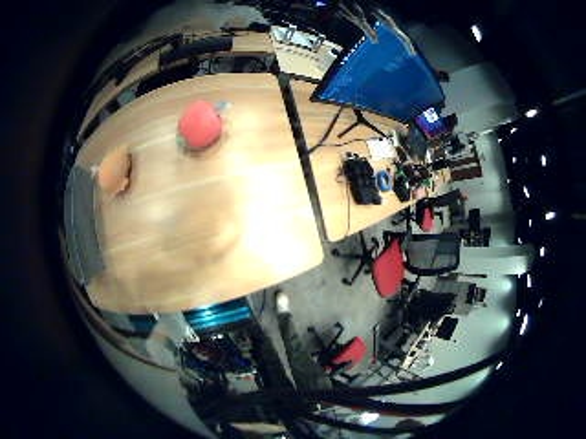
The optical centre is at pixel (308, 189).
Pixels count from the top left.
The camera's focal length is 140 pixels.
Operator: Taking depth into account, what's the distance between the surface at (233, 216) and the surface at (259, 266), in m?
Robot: Looks like 0.149 meters.
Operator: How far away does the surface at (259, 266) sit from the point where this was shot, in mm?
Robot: I'd estimate 340 millimeters.
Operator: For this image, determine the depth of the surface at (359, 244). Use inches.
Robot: I'd say 58.1 inches.
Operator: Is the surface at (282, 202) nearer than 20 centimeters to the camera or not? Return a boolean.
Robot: False
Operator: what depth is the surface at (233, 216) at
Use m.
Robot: I'd say 0.331 meters.
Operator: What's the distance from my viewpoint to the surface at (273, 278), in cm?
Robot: It's about 35.0 centimeters away.
